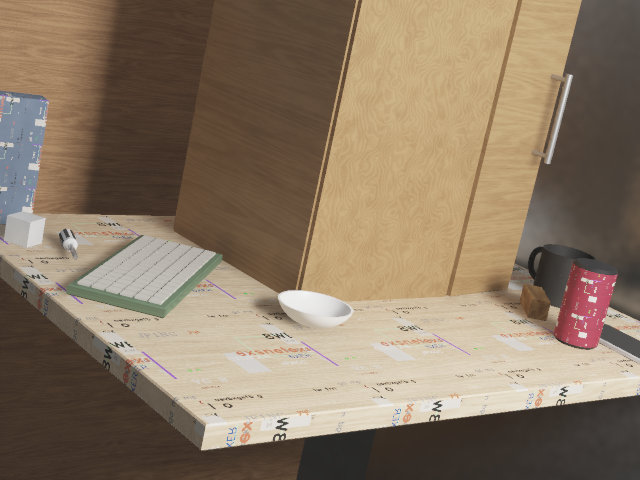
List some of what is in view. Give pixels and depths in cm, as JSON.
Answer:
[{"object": "screwdriver", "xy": [69, 241], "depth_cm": 166.5}, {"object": "can", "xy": [585, 303], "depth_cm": 170.7}]

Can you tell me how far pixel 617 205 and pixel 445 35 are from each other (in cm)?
51.9

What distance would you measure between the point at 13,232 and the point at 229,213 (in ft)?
1.045

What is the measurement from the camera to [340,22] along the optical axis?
158.3cm

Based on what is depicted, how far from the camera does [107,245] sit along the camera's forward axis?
1.742 metres

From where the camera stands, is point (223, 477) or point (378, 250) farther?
point (223, 477)

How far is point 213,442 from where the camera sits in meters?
1.218

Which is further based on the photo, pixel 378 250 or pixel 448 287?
pixel 448 287

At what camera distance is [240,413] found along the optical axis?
4.103 feet

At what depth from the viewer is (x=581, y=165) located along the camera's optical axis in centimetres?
206.2

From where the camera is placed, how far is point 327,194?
5.339 feet

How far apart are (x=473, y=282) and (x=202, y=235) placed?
0.435 m

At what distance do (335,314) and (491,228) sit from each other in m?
0.377

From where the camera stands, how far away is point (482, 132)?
5.847 feet

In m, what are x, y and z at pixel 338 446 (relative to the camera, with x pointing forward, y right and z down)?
(2.929, 0.046, 0.510)

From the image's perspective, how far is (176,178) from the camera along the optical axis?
2228 millimetres

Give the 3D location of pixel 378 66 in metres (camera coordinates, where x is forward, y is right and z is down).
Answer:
(1.610, 0.079, -0.236)
